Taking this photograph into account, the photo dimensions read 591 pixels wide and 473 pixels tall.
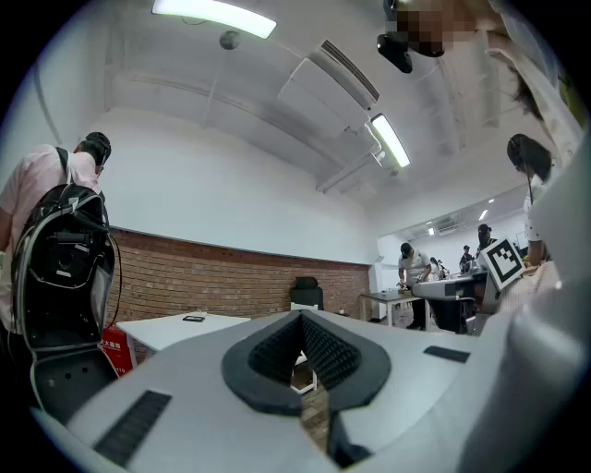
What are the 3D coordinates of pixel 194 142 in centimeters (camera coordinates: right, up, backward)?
(-132.9, 122.5, -133.9)

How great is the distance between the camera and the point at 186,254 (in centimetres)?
118.3

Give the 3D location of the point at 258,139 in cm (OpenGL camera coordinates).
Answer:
(-62.1, 155.5, -187.8)

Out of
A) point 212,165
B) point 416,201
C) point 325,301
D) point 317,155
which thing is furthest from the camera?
point 416,201

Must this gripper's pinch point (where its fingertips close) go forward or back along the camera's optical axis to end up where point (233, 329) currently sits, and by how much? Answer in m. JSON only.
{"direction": "back", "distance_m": 0.039}

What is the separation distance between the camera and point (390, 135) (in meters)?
1.489

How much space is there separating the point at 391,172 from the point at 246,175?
2.623 m

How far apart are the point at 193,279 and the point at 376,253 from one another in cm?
358.0

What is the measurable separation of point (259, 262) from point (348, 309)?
1935 millimetres

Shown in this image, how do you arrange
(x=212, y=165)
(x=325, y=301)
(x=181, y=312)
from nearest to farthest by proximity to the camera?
(x=181, y=312), (x=212, y=165), (x=325, y=301)

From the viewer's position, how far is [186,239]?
111.6cm

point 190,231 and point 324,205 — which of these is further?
point 324,205

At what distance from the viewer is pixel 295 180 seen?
2.292 m

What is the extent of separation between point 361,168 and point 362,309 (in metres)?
2.730

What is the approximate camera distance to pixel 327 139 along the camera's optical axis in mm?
2066

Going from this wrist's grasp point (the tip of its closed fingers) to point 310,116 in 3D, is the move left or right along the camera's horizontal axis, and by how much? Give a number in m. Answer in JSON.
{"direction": "right", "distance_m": 0.142}

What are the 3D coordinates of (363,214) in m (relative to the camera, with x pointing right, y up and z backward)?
(1.820, 0.633, -3.613)

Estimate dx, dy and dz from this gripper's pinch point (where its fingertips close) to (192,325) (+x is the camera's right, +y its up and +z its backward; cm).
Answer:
(-70.7, -53.4, -59.2)

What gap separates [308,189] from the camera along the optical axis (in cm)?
242.7

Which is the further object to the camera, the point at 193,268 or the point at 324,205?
the point at 324,205

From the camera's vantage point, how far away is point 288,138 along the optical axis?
1.930m

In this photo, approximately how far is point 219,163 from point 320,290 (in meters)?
2.186

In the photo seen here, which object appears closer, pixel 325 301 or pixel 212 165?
pixel 212 165

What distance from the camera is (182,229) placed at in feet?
3.651

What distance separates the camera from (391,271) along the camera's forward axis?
4112 millimetres

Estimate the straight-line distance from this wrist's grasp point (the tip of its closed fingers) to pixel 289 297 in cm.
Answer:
180.9

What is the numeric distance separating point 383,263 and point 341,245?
200.7 centimetres
